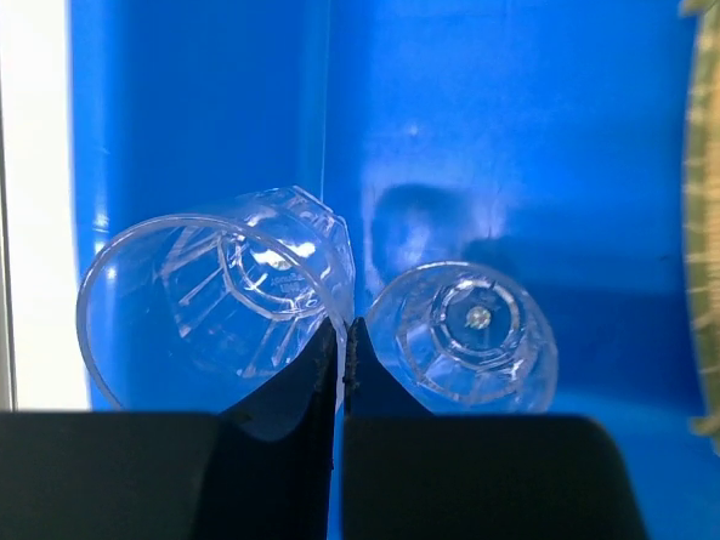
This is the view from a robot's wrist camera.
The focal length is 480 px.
In this image, the depth of point (420,388) is roughly 275 mm.
Checking point (402,86) against point (159,136), the one with less depth is point (159,136).
Point (159,136) lies at a distance from point (682,18) of about 253 mm.
Out of point (682,18) and point (67,299), closest to the camera is point (682,18).
From where the picture was taken, point (397,69) is about 283 mm away.
A straight line from point (402,86) to point (397,69) would be 11 mm long.
